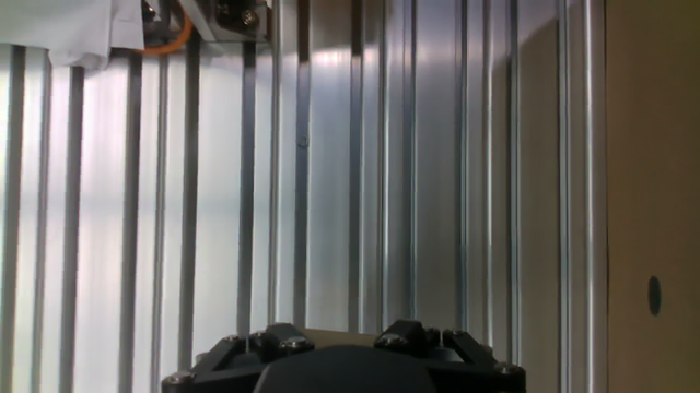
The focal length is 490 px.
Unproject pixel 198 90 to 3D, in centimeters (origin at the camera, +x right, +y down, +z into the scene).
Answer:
(-11.2, -7.4, 35.9)

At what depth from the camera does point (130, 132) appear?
354 millimetres

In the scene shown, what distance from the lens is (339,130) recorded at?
1.202ft

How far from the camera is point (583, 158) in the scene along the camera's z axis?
38.1 cm

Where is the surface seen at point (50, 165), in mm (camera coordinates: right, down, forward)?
(-212, -19, 347)

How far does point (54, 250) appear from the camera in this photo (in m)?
0.345

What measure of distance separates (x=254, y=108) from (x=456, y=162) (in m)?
0.156

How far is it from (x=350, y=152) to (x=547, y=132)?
152 millimetres

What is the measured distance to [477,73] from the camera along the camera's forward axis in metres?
0.377

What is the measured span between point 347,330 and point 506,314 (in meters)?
0.120

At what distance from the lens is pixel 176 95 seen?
14.06 inches

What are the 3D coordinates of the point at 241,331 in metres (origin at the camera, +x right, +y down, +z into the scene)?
(-0.079, 0.099, 0.351)

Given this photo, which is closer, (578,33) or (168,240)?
(168,240)

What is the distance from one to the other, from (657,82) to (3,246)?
1.412 ft

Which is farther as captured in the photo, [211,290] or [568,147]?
[568,147]

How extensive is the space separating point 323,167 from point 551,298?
0.651ft

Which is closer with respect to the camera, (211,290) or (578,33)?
(211,290)

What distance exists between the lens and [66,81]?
0.351m

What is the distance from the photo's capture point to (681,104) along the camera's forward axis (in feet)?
0.821

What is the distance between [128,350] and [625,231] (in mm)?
354

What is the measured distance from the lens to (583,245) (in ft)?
1.241
